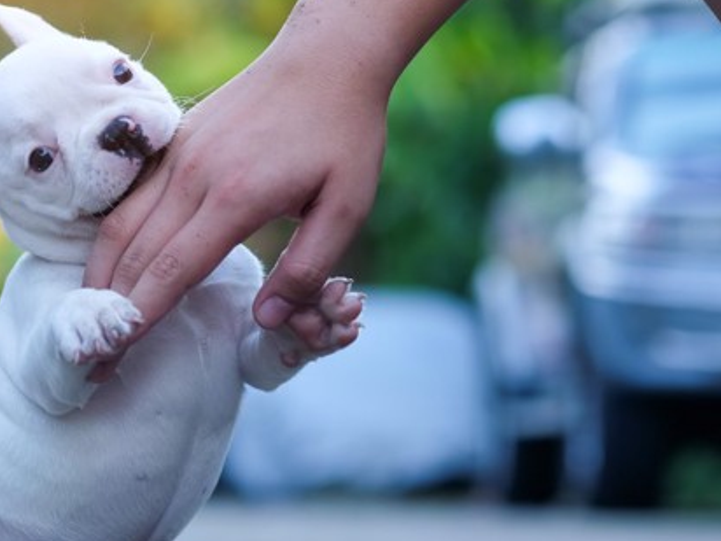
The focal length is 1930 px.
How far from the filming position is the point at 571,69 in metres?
10.3

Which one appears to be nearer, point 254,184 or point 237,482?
point 254,184

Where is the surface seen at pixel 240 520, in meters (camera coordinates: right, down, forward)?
(-0.45, 0.93, 7.18)

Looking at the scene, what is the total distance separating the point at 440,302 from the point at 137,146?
10271 mm

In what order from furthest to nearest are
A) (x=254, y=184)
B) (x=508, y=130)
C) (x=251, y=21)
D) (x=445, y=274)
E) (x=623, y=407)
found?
(x=251, y=21), (x=445, y=274), (x=508, y=130), (x=623, y=407), (x=254, y=184)

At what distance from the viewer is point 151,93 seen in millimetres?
2478

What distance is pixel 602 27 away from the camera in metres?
9.43

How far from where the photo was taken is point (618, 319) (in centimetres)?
757

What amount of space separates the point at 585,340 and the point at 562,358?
1.39 m

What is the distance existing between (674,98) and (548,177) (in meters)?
1.71

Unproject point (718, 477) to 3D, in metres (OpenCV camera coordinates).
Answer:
(2.22, 1.28, 12.08)

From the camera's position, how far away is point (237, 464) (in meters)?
10.8

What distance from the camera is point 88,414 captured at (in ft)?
7.78

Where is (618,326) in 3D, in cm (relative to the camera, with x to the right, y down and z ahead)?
(100, 22, 755)

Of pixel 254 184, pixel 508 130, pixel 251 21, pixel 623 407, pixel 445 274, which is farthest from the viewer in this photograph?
pixel 251 21

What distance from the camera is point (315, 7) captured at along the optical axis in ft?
7.35

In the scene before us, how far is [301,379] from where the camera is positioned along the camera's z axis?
1088 centimetres

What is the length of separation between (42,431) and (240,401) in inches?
11.1

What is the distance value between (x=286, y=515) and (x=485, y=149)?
23.9 ft

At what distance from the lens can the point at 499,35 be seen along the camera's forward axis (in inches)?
621

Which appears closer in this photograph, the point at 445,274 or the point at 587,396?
the point at 587,396

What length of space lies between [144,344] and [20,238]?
23cm

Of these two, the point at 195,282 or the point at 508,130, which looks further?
the point at 508,130
